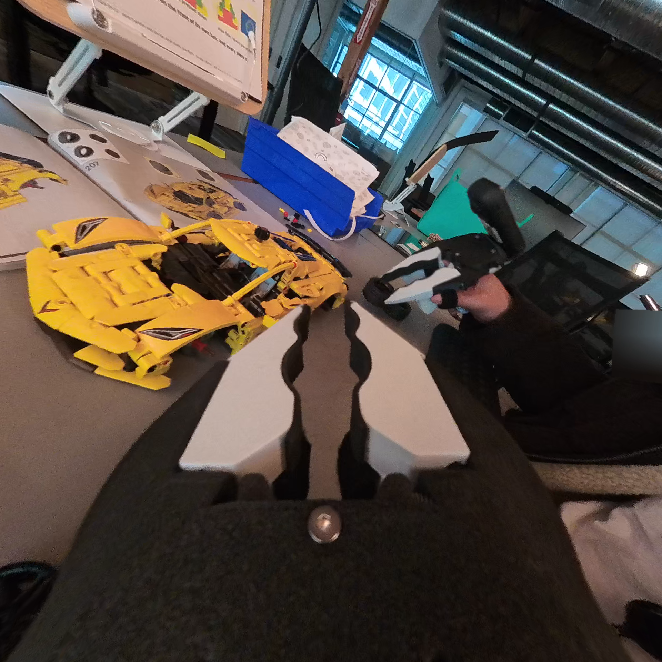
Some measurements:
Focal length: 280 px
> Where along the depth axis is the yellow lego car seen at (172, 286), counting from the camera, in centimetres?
about 18.5 cm
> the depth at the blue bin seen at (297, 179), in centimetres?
about 57.1 cm
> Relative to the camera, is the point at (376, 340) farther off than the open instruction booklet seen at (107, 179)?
no
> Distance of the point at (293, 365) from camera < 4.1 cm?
no
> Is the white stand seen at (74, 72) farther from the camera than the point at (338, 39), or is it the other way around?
the point at (338, 39)
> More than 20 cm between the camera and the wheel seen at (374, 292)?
yes
